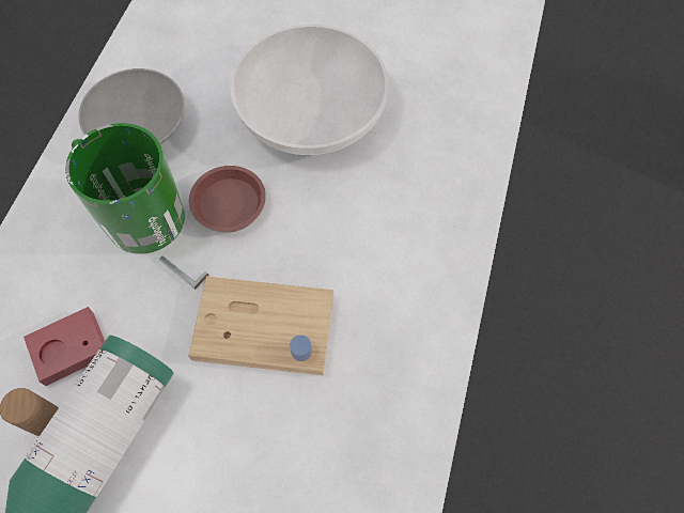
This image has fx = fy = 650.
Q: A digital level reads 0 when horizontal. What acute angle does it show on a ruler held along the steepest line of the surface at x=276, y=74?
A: Roughly 31°
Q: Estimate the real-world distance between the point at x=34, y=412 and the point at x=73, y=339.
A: Roughly 8.7 cm
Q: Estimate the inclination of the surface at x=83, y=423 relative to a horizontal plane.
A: Roughly 8°
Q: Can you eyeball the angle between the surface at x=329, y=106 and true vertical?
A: Roughly 90°
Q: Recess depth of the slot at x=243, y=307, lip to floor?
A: Roughly 0.5 cm
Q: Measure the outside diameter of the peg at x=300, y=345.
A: Roughly 2.0 cm
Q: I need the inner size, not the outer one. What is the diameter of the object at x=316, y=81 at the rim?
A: Roughly 16.7 cm
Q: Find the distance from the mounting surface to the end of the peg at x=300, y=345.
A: Roughly 1.8 cm
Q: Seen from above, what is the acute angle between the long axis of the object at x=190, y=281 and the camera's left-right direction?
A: Roughly 39°
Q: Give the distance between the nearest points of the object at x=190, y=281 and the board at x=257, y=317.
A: Roughly 0.4 cm
